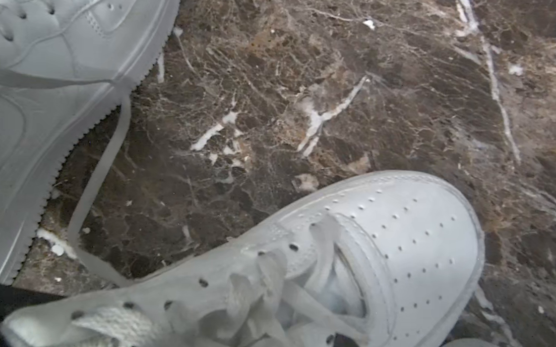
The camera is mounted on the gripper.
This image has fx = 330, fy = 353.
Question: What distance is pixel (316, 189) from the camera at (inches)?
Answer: About 8.6 inches.

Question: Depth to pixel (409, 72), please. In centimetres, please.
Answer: Maybe 24.3 centimetres.

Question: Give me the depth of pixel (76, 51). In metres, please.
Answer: Depth: 0.167 metres.

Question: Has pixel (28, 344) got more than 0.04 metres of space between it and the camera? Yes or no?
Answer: Yes

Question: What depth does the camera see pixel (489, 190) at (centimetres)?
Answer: It's about 22.5 centimetres away.

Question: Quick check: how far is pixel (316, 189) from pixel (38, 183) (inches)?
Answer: About 6.8 inches.

